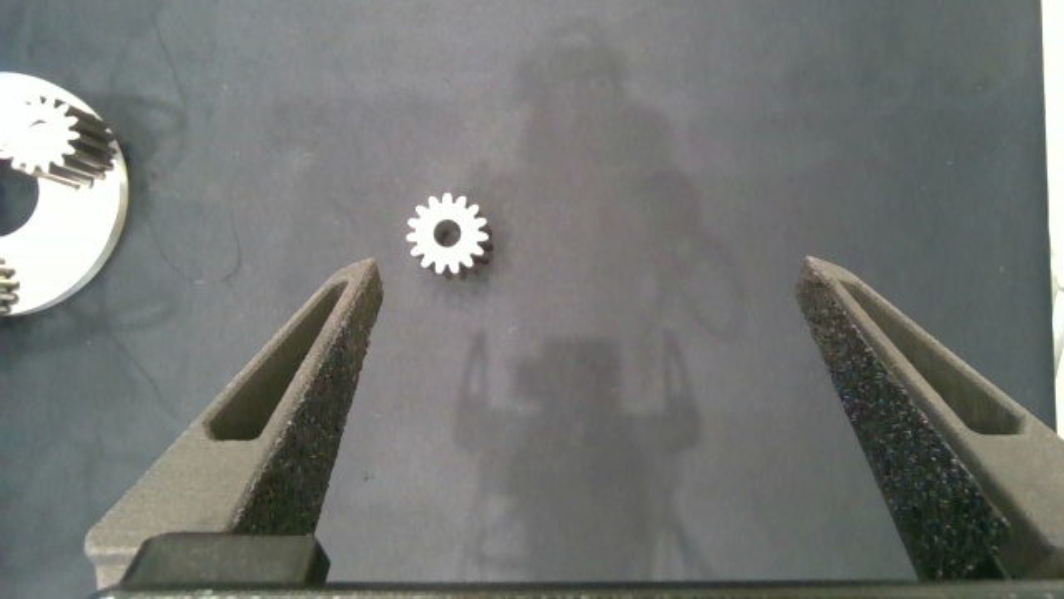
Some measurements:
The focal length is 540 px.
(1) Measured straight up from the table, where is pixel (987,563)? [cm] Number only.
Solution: 22.8
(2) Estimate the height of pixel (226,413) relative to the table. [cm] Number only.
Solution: 21.8
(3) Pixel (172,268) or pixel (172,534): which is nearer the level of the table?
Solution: pixel (172,268)
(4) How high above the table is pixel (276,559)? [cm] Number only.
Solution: 23.8
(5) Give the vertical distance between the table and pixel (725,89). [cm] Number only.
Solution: 0.0
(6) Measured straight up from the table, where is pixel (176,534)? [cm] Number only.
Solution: 23.6
